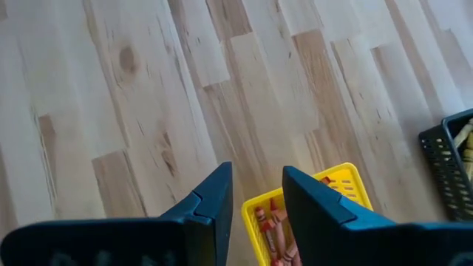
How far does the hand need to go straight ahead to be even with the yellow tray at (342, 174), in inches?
4.1 in more.

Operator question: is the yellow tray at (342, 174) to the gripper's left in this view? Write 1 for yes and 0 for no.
0

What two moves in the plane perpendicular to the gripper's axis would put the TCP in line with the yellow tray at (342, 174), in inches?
The gripper should go 3.4 in right and 2.4 in down.

